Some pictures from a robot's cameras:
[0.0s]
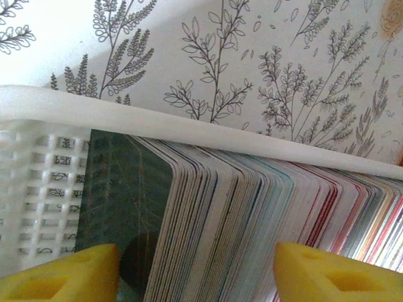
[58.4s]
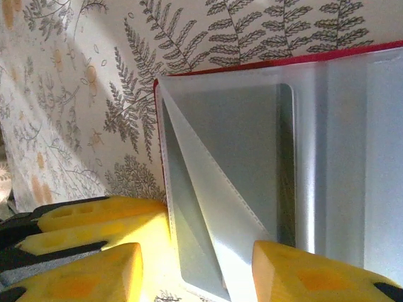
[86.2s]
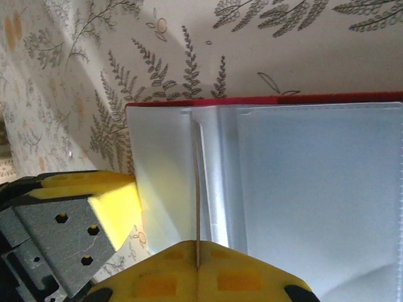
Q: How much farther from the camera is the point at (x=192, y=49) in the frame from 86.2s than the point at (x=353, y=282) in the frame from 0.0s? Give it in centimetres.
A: 5.7 cm
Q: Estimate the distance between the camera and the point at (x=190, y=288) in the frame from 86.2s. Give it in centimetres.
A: 6.3 cm
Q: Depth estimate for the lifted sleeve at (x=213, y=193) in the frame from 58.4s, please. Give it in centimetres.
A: 10.8 cm
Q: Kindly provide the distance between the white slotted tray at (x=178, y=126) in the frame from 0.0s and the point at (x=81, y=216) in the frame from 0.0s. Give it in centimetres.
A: 6.8 cm
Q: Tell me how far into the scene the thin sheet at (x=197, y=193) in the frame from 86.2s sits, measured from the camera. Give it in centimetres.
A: 13.5 cm
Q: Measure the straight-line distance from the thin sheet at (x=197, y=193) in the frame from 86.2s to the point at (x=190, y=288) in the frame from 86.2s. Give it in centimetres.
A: 7.3 cm
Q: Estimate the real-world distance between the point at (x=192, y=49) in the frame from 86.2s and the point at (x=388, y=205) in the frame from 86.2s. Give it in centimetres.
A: 9.8 cm
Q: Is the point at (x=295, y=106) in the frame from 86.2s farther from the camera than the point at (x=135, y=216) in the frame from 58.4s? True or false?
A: False
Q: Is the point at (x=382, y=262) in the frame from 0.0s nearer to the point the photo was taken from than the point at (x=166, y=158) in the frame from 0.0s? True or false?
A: False
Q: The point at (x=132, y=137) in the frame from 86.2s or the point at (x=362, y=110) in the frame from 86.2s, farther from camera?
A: The point at (x=132, y=137) in the frame from 86.2s
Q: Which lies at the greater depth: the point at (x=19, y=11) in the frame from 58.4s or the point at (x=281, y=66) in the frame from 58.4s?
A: The point at (x=19, y=11) in the frame from 58.4s
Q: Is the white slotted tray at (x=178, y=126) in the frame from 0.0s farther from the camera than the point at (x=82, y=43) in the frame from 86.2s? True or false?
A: False
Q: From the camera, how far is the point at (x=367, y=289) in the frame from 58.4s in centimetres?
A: 6.2 cm
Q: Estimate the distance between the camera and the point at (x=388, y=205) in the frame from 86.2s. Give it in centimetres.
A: 8.6 cm
